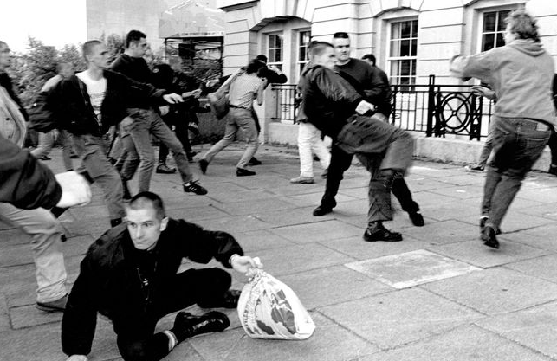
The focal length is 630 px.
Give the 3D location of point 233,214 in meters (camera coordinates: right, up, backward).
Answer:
(-0.50, -0.37, -7.03)

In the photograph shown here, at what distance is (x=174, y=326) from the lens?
3.51 meters

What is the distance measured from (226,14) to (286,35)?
8.91 feet

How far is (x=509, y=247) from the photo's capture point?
5.37m

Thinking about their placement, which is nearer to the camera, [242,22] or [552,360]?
[552,360]

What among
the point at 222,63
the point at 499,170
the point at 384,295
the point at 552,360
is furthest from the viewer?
the point at 222,63

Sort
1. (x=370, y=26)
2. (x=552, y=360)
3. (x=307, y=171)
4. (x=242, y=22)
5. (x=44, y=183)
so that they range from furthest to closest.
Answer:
(x=242, y=22) → (x=370, y=26) → (x=307, y=171) → (x=552, y=360) → (x=44, y=183)

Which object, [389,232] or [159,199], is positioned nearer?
[159,199]

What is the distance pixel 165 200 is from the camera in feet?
26.1

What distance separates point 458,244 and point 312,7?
1095cm

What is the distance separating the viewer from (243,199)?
25.9ft

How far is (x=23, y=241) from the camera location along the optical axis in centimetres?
600

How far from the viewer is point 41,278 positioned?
13.0 ft

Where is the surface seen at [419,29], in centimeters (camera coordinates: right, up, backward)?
(292, 312, -1312)

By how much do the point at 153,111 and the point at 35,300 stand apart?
3.45 meters

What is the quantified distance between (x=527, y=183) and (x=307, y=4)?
27.6ft

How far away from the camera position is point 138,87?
249 inches

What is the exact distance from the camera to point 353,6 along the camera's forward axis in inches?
566

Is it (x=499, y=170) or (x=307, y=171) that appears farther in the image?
(x=307, y=171)

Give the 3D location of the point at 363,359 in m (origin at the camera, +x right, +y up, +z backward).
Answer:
(0.43, -0.92, -3.24)

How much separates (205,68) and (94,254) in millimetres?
21555

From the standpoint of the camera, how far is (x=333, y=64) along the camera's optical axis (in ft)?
19.5

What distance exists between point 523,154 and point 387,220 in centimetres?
125
